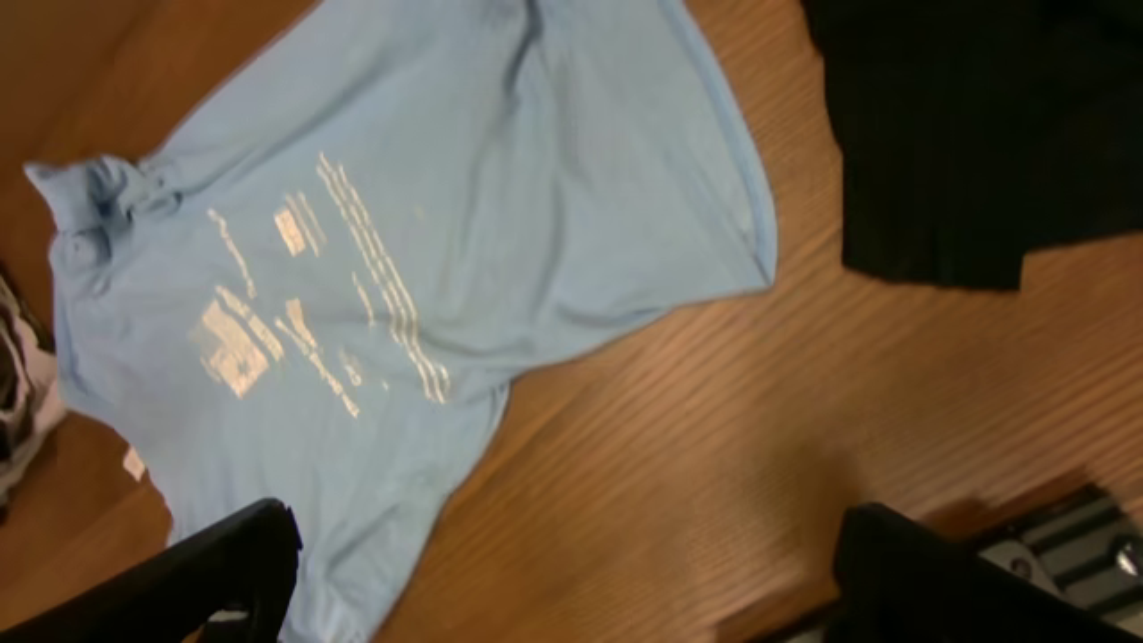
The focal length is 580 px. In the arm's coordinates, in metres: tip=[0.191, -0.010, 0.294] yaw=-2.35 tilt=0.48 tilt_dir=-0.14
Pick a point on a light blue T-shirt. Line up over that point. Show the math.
Light blue T-shirt: at (461, 184)
Spot straight below the gripper: (706, 351)
Offset right in the image ≈ -0.189 m
Offset up in the image ≈ 0.121 m
Image right, in the arm's axes = (cos(yaw), sin(yaw)) = (cos(-2.35), sin(-2.35)) = (-0.703, -0.711)
Image up, in the arm's axes = (-sin(yaw), cos(yaw)) = (0.711, -0.703)
Move = offset right × image right + offset up × image up = -0.189 × (-0.703, -0.711) + 0.121 × (0.711, -0.703) = (0.219, 0.049) m
New position = tip + move = (0.191, -0.010) + (0.219, 0.049) = (0.410, 0.039) m
Distance to move = √(0.219² + 0.049²) = 0.224 m
Lined up to begin with (within 0.02 m)? 0.224 ≥ 0.02, so no
